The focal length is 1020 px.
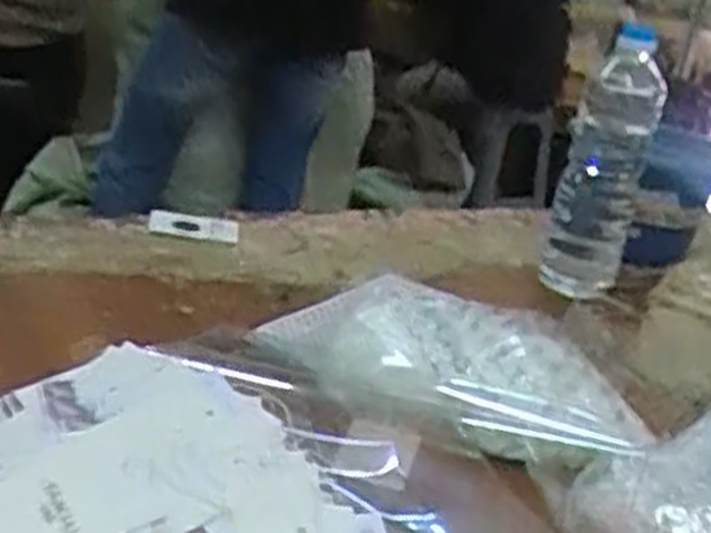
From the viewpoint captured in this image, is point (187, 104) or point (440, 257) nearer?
point (440, 257)

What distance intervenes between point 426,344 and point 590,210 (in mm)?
299

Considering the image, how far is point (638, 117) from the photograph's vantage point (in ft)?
3.226

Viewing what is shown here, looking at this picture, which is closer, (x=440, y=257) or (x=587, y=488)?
(x=587, y=488)

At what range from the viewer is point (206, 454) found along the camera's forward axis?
0.520 metres

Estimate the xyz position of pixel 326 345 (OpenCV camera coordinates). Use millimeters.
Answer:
(-23, 63, 815)

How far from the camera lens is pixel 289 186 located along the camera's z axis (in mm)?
2603

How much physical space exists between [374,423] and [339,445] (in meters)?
0.049

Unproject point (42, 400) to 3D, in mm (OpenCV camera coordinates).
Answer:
(-184, 79, 593)

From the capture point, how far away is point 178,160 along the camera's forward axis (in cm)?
245.8

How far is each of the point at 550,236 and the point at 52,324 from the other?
0.536 metres

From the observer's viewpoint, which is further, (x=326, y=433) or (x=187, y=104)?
(x=187, y=104)

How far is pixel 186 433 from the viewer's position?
0.534 metres

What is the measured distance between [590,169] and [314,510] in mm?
579

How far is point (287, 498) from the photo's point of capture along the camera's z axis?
0.509 m

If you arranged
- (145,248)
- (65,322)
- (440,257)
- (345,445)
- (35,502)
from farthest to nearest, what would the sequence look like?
(440,257)
(145,248)
(65,322)
(345,445)
(35,502)

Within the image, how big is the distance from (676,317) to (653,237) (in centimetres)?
30.1

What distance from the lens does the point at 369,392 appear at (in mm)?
752

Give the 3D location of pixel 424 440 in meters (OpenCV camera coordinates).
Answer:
(0.049, 0.123, 0.720)

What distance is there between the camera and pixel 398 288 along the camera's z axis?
33.60 inches

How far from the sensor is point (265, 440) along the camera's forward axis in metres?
0.587

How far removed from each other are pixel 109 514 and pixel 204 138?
6.743ft

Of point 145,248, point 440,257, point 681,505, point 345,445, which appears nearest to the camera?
point 681,505
